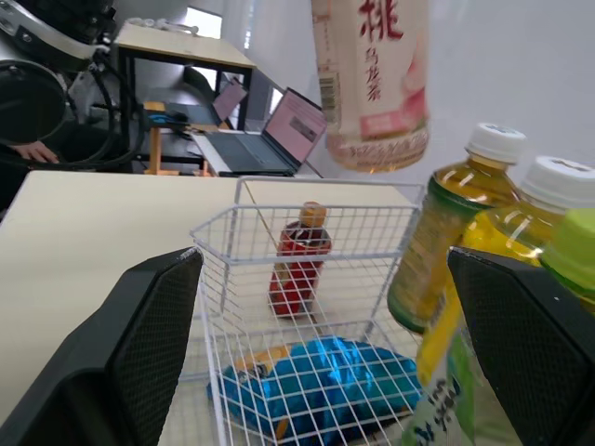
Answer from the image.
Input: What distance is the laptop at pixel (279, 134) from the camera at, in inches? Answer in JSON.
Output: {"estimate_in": 50.5}
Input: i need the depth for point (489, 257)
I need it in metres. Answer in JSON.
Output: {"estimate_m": 0.089}
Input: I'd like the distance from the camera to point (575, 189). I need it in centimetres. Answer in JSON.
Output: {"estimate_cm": 15.2}
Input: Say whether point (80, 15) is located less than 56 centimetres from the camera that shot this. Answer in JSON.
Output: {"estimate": true}
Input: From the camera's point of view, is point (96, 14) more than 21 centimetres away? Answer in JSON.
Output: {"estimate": true}
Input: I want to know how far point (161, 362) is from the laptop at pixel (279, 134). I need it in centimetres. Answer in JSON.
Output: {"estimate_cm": 126.0}
